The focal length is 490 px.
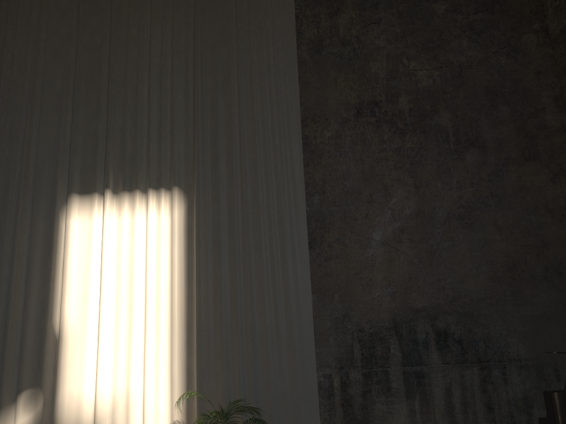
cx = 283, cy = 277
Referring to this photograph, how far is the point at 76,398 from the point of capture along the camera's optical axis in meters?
6.65

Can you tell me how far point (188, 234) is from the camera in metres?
7.11

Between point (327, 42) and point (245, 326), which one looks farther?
point (327, 42)

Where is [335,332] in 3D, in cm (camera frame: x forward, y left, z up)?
(676, -73, -77)

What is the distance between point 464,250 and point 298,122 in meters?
3.10

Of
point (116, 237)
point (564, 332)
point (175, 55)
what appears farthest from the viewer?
point (175, 55)

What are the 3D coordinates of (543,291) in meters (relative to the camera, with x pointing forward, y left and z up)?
(6.68, -3.58, -0.19)

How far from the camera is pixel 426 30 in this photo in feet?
25.4

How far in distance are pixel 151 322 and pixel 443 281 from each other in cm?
412

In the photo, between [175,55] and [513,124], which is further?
[175,55]

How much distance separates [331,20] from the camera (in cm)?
793

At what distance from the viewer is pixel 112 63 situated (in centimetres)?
780

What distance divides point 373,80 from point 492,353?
4476 mm

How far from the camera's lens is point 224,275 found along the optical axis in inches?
271

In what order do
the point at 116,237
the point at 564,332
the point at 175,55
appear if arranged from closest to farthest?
1. the point at 564,332
2. the point at 116,237
3. the point at 175,55

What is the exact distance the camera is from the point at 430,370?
6.55m

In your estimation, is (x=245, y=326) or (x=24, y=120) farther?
(x=24, y=120)

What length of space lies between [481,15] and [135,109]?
5683 millimetres

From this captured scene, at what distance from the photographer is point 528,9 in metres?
7.71

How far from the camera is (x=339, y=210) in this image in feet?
23.5

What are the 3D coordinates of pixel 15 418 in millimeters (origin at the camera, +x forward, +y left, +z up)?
(6604, 3634, -1914)

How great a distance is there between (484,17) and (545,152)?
2.47m

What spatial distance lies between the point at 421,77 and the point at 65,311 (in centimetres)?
640
